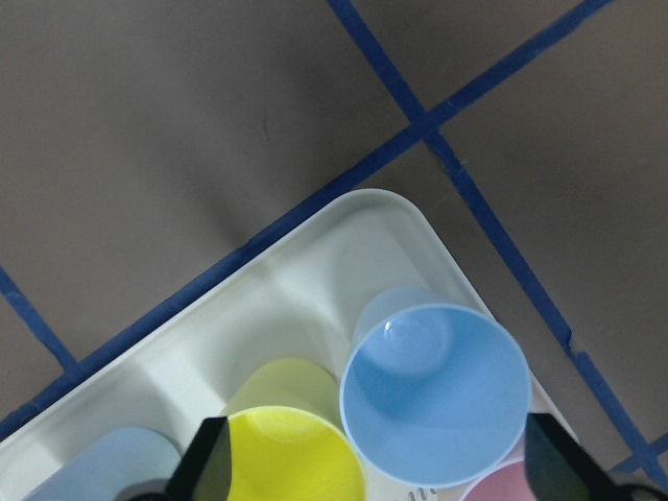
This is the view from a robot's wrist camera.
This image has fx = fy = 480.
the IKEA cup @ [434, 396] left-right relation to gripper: right
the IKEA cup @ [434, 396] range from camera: 25 cm
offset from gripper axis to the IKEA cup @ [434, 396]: right: 4 cm, then down: 3 cm
